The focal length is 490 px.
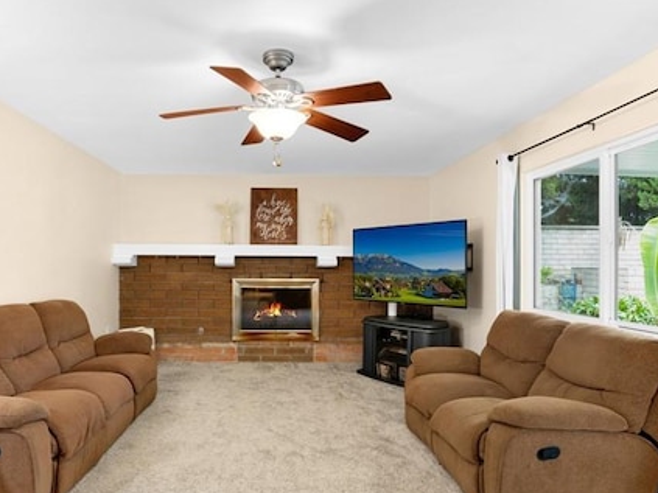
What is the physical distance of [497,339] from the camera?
3.74 metres

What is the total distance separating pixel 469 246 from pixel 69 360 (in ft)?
12.5

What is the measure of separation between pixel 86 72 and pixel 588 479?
347 centimetres

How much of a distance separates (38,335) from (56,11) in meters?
2.19

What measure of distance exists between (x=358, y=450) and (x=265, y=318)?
3169mm

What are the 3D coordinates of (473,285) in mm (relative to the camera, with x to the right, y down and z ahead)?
(1437, 405, 5160)

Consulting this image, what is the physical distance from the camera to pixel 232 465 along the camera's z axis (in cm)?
288

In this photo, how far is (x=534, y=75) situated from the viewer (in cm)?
320

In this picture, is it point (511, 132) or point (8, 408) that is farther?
point (511, 132)

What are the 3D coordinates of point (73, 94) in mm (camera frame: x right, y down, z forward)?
(-1731, -1031, 3207)

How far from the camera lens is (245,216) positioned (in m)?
6.17

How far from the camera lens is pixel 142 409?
378 centimetres

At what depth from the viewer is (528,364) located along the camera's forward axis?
3.36 meters

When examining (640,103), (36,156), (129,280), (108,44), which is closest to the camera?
(108,44)

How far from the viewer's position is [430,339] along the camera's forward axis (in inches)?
197

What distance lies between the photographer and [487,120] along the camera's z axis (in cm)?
411

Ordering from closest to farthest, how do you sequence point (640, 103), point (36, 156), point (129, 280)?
point (640, 103) < point (36, 156) < point (129, 280)

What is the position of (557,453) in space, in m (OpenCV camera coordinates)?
(1.06, 0.98, 2.40)

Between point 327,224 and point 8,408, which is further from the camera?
point 327,224

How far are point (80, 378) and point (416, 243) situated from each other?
3.51 m

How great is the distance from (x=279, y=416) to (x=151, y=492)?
1.54 metres

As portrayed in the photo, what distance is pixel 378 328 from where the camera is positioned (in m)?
5.46
